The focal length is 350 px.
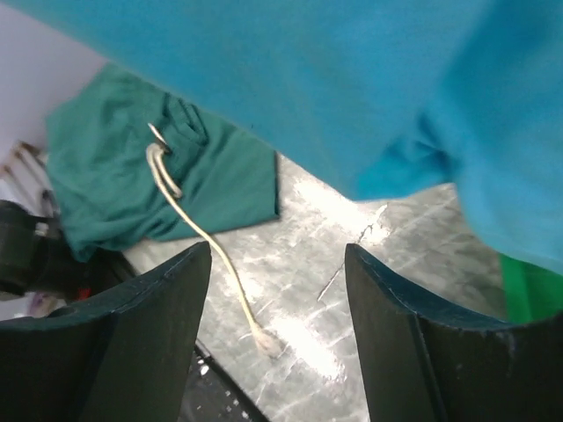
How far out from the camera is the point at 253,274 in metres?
0.347

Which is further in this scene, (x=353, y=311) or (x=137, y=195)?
(x=137, y=195)

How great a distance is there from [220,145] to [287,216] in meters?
0.122

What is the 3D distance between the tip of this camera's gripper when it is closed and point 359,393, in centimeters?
19.3

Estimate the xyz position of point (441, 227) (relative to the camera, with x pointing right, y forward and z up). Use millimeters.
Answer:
(131, 296, -16)

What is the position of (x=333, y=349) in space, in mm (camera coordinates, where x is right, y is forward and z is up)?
(39, 296, -120)

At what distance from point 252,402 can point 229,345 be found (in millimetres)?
55

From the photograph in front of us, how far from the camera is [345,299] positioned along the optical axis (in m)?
0.306

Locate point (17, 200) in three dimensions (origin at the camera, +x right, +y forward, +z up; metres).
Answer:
(-0.427, 0.538, 0.014)

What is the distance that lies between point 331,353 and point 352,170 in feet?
0.689

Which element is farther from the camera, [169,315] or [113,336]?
[169,315]

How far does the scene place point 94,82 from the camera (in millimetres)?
546

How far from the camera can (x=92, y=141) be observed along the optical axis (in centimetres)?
45.6

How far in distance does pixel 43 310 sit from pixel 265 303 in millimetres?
299

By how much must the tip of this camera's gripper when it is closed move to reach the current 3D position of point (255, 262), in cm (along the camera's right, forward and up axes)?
(-2.8, 20.1, -3.5)

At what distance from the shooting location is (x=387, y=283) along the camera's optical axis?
0.097 metres

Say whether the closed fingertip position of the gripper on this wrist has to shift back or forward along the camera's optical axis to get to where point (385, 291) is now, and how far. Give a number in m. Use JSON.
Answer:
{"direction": "back", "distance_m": 0.058}

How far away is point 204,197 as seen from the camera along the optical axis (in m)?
0.384

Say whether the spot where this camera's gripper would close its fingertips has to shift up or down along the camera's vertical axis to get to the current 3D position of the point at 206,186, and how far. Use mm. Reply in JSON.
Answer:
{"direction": "up", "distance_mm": 43}

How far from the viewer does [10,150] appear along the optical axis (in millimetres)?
570

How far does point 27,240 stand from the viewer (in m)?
0.337

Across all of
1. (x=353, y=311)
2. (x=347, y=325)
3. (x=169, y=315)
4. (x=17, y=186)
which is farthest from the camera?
(x=17, y=186)

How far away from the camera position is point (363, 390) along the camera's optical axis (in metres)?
0.277

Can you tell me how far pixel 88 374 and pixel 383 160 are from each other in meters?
0.120

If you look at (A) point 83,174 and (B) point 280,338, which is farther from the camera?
(A) point 83,174

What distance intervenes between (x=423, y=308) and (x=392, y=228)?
0.240 meters

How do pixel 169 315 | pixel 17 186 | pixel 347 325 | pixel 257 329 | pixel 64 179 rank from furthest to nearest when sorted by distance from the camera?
pixel 17 186 > pixel 64 179 > pixel 257 329 > pixel 347 325 > pixel 169 315
